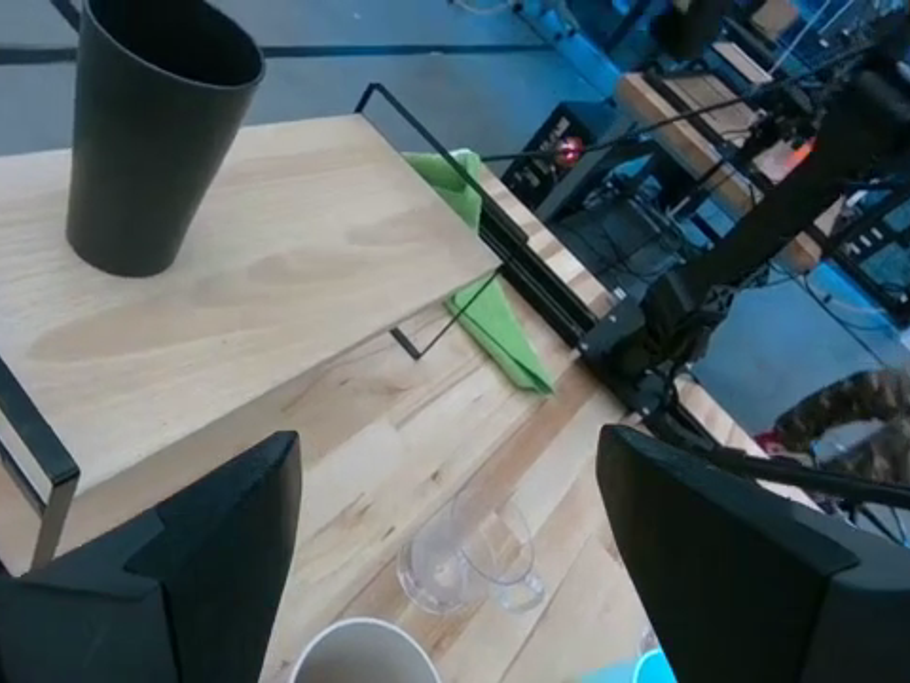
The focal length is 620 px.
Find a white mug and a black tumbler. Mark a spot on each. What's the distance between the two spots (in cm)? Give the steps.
White mug: at (361, 653), depth ≈ 33.0 cm
Black tumbler: at (146, 183), depth ≈ 28.3 cm
Offset in the image plane ≈ 25.9 cm
Depth offset = 33.0 - 28.3 = 4.7 cm
Distance = √(offset in the image plane² + depth offset²) = √(25.9² + 4.7²) = 26.3 cm
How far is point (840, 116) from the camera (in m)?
0.536
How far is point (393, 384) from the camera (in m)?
0.605
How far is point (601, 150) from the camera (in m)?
2.324
